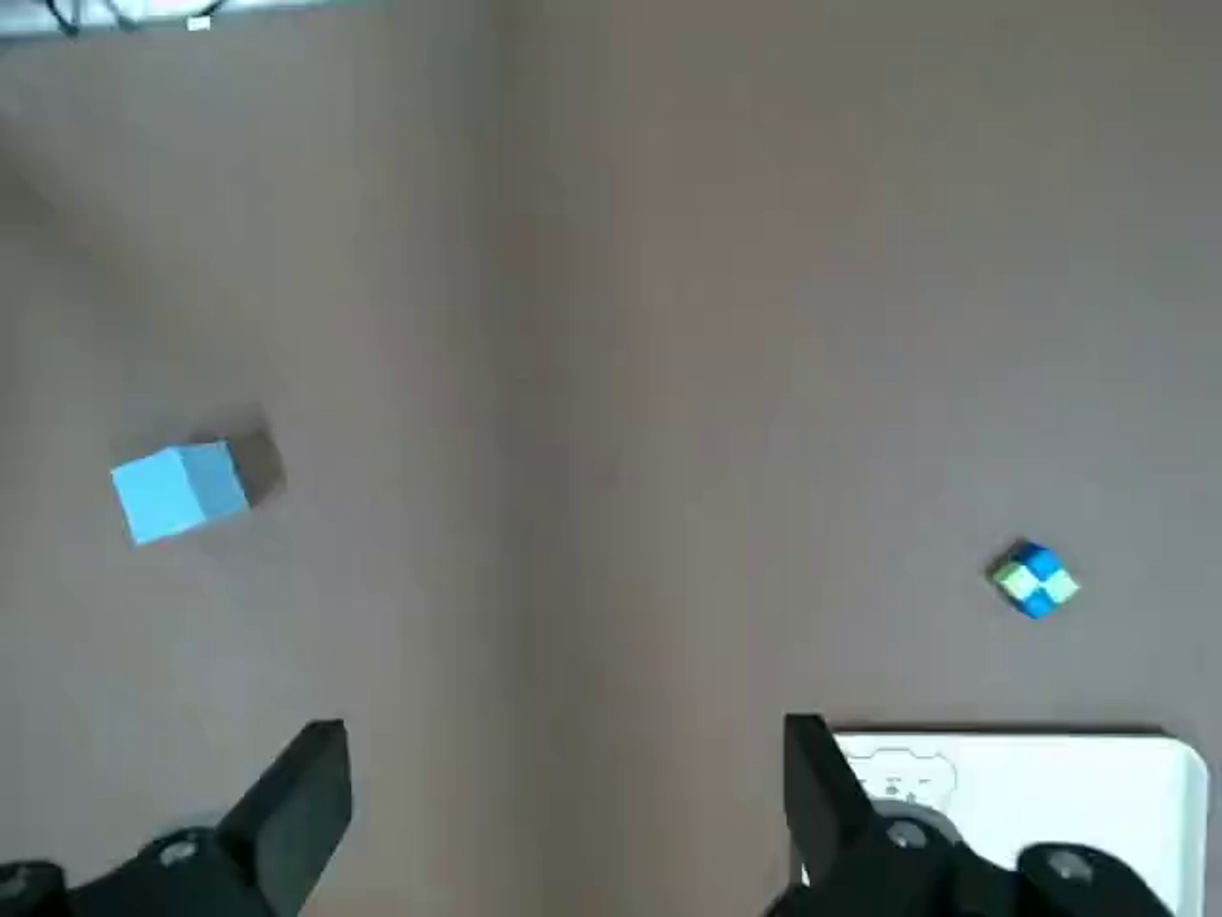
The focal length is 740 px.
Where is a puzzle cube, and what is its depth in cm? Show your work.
Location: (1033, 579)
Edge pixels: (1006, 598), (1061, 556)
Span in pixels = √((1061 - 1006)² + (598 - 556)²) = 69 px
Real span ≈ 5.0 cm
Depth = focal length × real span / span in pixels = 740 × 5.0 / 69 = 53.6 cm
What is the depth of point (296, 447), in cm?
59.4
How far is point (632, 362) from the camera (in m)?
0.570
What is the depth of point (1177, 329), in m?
0.543
